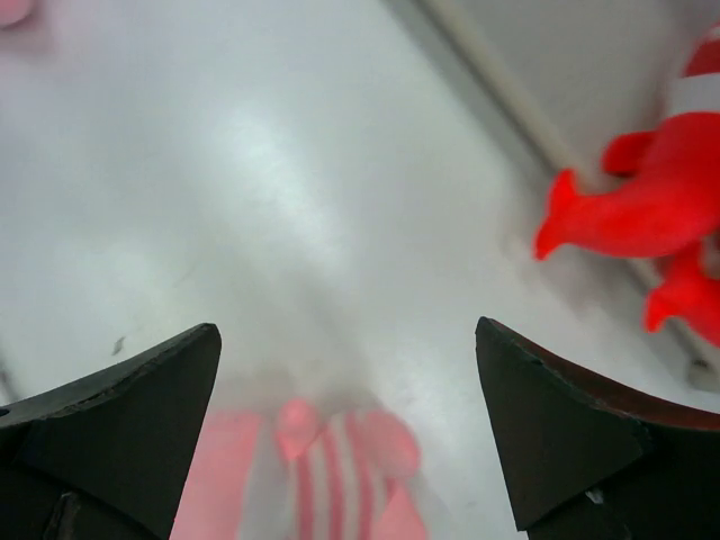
(1) Cutting the photo along a vertical line between the pink toy near (304, 478) and the red toy near (666, 207), which half, left or right, would the pink toy near (304, 478) end up in?
Solution: left
(2) Claim one: the pink toy near (304, 478) sits left of the red toy near (666, 207). Claim two: the pink toy near (304, 478) sits right of the red toy near (666, 207). Which claim is false, the second claim or the first claim?
Solution: the second claim
(3) Going from the bottom of the image toward the top, which do you get to later: the pink toy near (304, 478) or the red toy near (666, 207)?
Solution: the red toy
